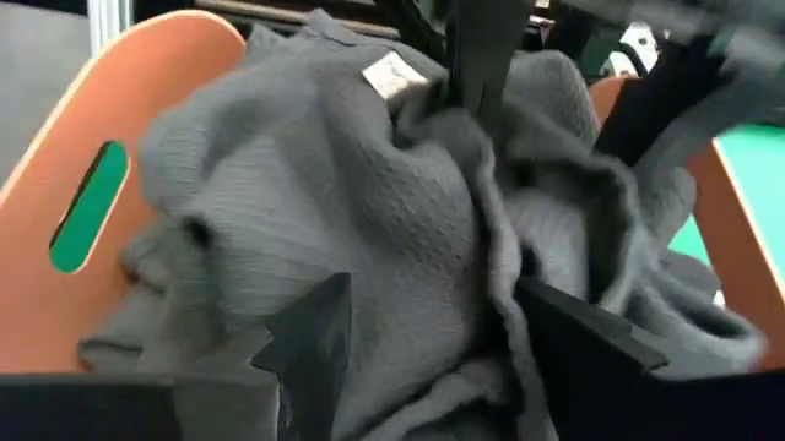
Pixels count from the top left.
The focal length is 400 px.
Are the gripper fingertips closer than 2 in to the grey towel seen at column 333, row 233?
Yes
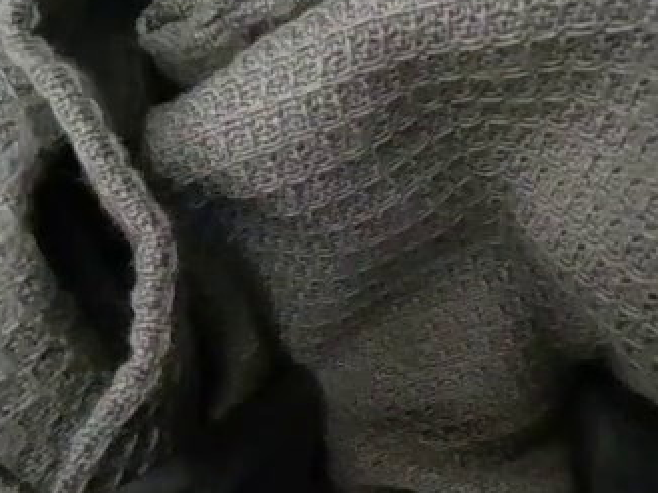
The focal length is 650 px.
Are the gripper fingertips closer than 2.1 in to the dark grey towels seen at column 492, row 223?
Yes
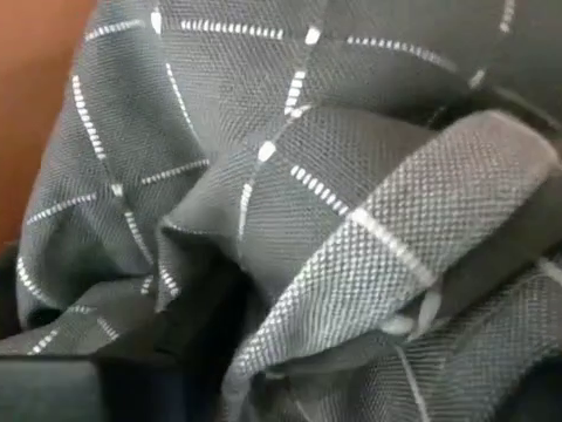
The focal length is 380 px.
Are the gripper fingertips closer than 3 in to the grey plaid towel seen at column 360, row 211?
Yes
